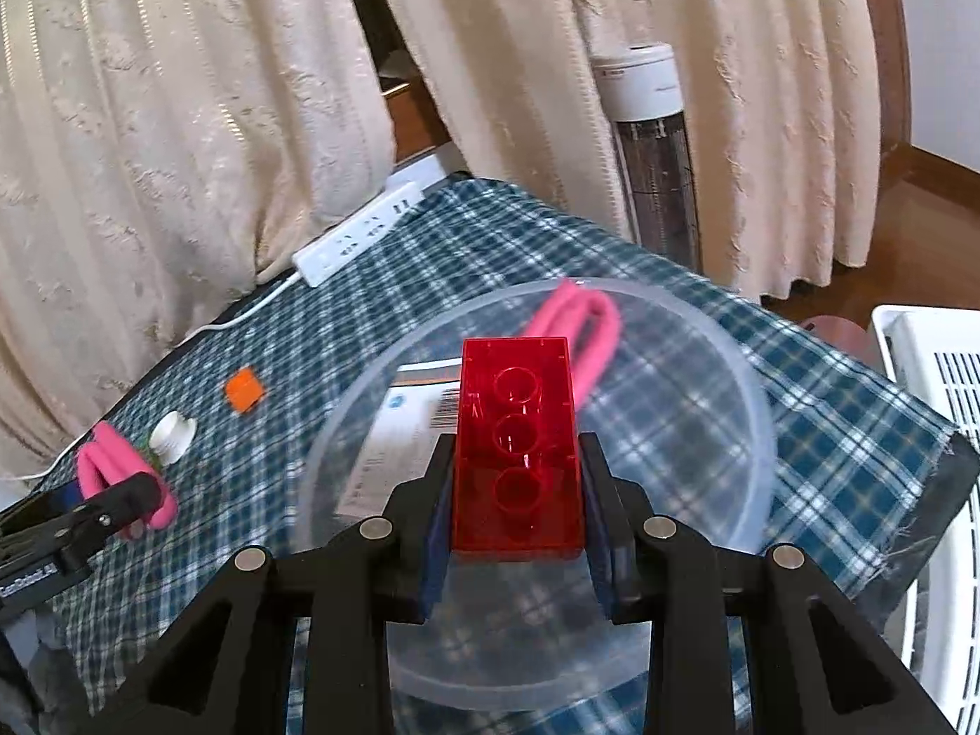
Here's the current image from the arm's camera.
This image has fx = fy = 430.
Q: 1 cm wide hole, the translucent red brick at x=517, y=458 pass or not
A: no
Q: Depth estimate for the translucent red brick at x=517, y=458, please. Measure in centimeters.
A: 10.5 cm or so.
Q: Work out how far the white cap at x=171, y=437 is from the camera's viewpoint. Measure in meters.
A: 0.314 m.
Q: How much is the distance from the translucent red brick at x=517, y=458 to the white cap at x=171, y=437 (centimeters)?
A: Roughly 40.7 cm.
